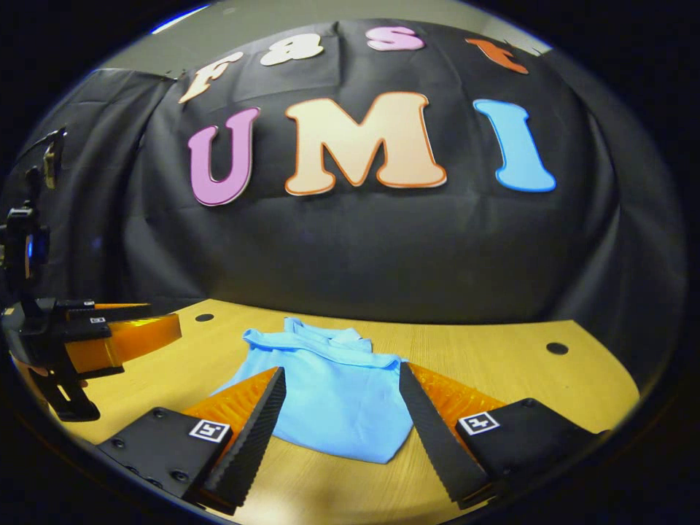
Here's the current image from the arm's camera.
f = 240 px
[request] What depth does the camera see the shirt at x=333, y=397 at?
[reply] 10.9 in
[request] In terms of depth, which comes first from the camera: the spot at x=389, y=309 or the table at x=493, y=364?
[reply] the table at x=493, y=364
[request] distance camera the spot at x=476, y=323
[reply] 19.4 in
[request] From the camera, how far is the spot at x=166, y=352?
[reply] 13.4 in
[request] depth of the spot at x=374, y=115
[reply] 17.9 in
